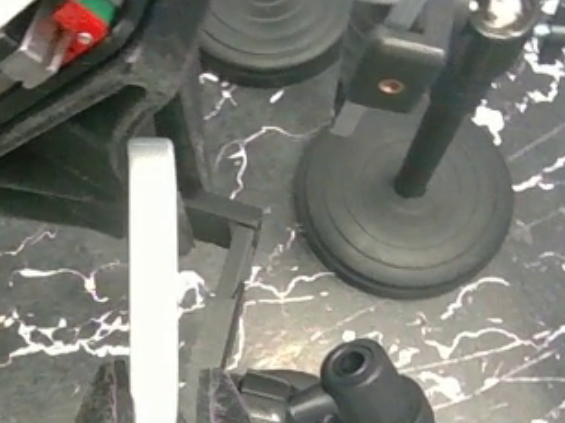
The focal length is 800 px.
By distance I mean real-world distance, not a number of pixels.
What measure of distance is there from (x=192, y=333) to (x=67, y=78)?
297mm

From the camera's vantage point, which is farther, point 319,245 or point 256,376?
point 319,245

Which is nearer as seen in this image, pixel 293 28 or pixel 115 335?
pixel 115 335

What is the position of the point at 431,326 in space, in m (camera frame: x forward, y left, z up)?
(0.426, -0.076, -0.061)

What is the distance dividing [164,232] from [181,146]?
85 millimetres

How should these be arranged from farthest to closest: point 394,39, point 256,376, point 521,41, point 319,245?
point 319,245 > point 256,376 > point 521,41 > point 394,39

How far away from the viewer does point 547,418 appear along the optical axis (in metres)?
0.413

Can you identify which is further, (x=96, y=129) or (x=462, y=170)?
(x=462, y=170)

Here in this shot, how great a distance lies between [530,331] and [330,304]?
4.09 inches

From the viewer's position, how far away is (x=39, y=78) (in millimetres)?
122

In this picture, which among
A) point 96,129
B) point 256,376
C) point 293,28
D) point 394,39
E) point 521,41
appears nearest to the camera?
point 96,129

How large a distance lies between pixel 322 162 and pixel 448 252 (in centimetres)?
8.0

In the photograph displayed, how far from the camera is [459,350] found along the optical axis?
42.2 centimetres

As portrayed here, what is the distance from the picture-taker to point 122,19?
0.399 ft

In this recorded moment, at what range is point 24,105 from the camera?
0.144 metres

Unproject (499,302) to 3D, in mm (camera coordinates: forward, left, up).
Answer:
(432, -112, -49)

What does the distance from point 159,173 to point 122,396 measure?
1.42 inches

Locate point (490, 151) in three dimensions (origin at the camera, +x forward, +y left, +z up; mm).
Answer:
(443, -108, 31)

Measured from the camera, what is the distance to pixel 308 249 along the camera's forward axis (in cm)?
43.6

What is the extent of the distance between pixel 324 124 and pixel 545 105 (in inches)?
4.85

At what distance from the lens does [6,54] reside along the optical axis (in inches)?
4.66

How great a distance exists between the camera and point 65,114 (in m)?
0.145

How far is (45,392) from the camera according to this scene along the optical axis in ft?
1.318
